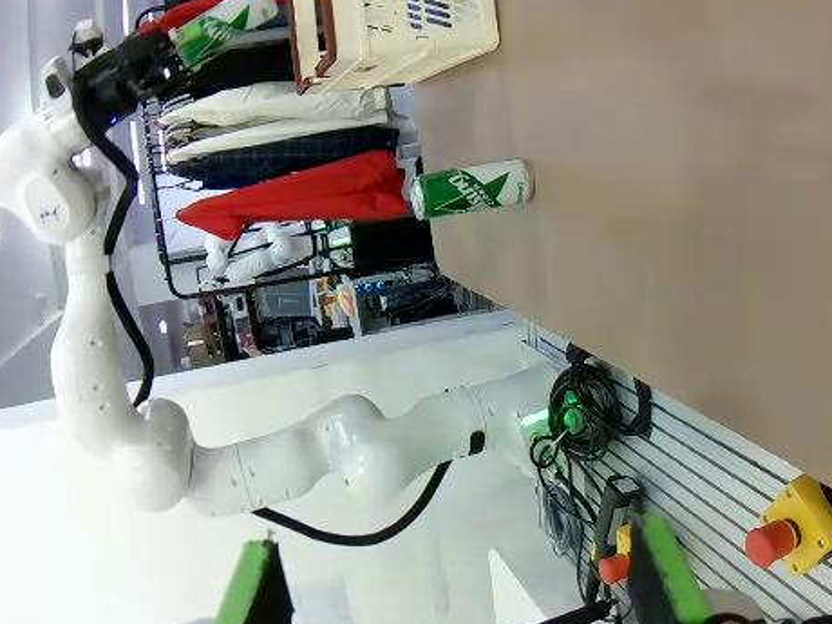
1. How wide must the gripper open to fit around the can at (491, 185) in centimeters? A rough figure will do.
5
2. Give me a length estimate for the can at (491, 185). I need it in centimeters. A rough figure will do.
14
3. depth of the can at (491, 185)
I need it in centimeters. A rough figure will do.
71
